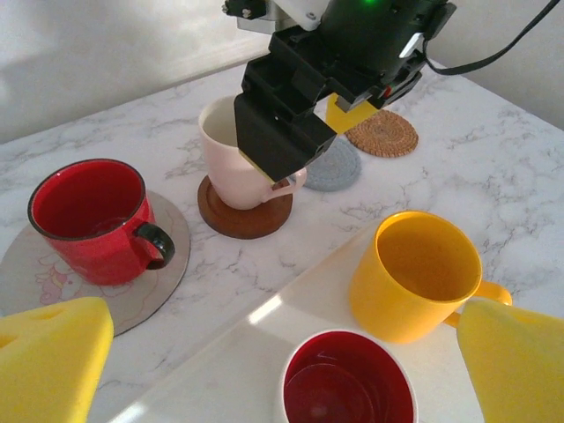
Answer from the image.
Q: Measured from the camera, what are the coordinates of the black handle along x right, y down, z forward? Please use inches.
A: -4.1, 0.7, 10.7
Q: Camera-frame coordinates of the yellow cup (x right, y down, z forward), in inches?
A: 5.1, 2.3, 12.7
